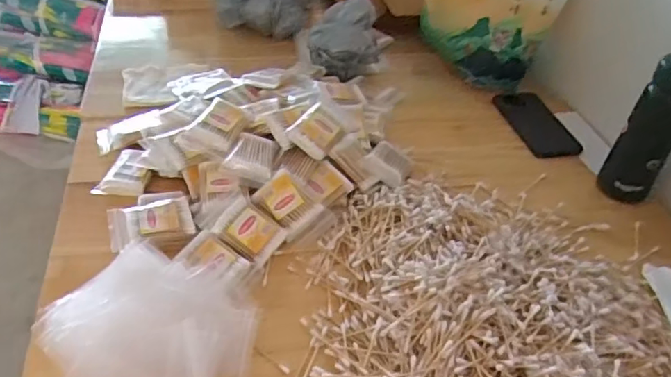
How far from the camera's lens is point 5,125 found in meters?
1.474

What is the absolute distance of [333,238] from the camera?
626 mm

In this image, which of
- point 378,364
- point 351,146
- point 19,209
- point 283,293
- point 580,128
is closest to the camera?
point 378,364

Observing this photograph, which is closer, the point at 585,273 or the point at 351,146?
the point at 585,273

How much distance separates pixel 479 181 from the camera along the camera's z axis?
0.713 metres

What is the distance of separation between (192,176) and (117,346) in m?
0.239

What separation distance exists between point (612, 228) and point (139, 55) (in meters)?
0.845

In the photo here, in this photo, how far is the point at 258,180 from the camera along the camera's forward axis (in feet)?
2.090

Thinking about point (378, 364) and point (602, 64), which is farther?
point (602, 64)

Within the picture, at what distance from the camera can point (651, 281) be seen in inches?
23.58

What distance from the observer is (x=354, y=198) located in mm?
669

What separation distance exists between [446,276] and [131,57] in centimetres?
74.7

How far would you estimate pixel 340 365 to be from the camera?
0.510 metres

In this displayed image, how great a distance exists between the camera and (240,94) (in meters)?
0.755

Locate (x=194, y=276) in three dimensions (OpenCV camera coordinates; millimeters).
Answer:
(-142, 89, 546)

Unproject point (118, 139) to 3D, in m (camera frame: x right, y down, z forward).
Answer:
(-0.290, -0.066, 0.723)

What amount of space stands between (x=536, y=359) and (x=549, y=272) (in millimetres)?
117

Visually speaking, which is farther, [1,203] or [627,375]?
[1,203]

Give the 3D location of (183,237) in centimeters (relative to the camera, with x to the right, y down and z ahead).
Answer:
(-16.6, 5.3, 59.3)

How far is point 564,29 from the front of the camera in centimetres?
86.1

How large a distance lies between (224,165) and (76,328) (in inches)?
9.23

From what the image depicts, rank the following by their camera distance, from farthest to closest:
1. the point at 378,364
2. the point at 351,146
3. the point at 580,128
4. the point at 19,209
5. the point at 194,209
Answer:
the point at 19,209, the point at 580,128, the point at 351,146, the point at 194,209, the point at 378,364

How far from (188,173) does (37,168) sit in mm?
989
